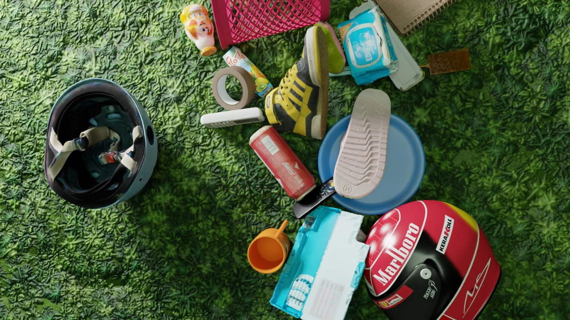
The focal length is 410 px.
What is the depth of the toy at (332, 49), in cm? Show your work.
Edge pixels: (323, 21), (339, 73)
Physical span across the view ≈ 11.3 cm
Apparent span = √((339 − 323)² + (73 − 21)²) = 54 px
Distance = focal length × physical span / apparent span = 410 × 11.3 / 54 = 85.8 cm
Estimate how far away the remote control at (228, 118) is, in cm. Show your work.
Edge pixels: (200, 122), (263, 114)
Physical span across the view ≈ 13.9 cm
Apparent span = √((263 − 200)² + (122 − 114)²) = 64 px
Distance = focal length × physical span / apparent span = 410 × 13.9 / 64 = 89.0 cm
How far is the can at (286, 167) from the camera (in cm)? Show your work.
Edge pixels: (257, 130), (307, 194)
Physical span across the view ≈ 17.4 cm
Apparent span = √((307 − 257)² + (194 − 130)²) = 81 px
Distance = focal length × physical span / apparent span = 410 × 17.4 / 81 = 88.1 cm
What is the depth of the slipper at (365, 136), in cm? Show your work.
Edge pixels: (380, 89), (352, 198)
Physical span across the view ≈ 23.1 cm
Apparent span = √((380 − 352)² + (198 − 89)²) = 113 px
Distance = focal length × physical span / apparent span = 410 × 23.1 / 113 = 83.8 cm
